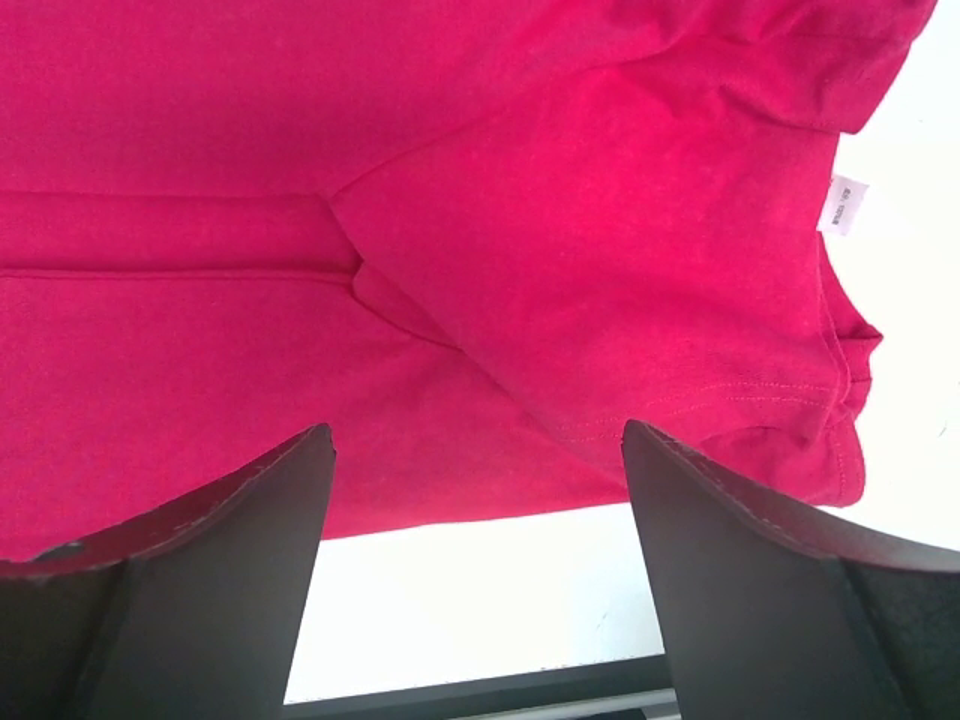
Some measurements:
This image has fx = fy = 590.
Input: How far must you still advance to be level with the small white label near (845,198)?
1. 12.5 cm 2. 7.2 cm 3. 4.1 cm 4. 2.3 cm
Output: 1
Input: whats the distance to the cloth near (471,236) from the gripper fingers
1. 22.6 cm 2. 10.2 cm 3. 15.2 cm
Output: 2
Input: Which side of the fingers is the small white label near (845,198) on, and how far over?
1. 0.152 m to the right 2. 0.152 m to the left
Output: 1
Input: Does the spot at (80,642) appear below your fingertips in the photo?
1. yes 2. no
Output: 1
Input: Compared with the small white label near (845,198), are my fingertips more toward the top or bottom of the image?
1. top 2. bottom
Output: 2
